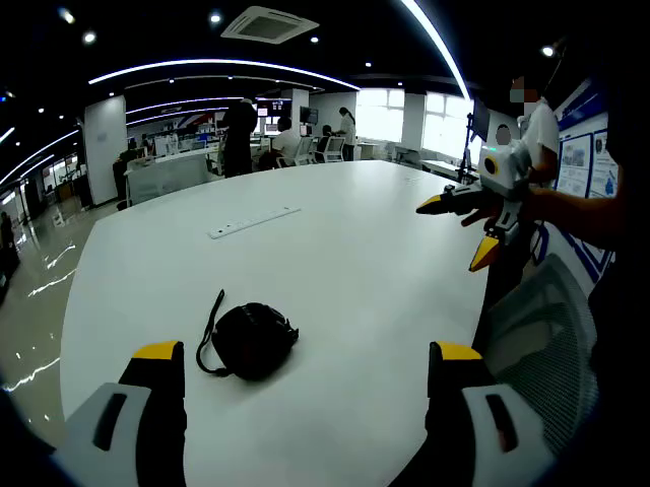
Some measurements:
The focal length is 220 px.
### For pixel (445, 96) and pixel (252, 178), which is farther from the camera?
pixel (445, 96)

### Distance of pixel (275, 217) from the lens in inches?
approximately 25.2 in

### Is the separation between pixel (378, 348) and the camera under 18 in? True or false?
true

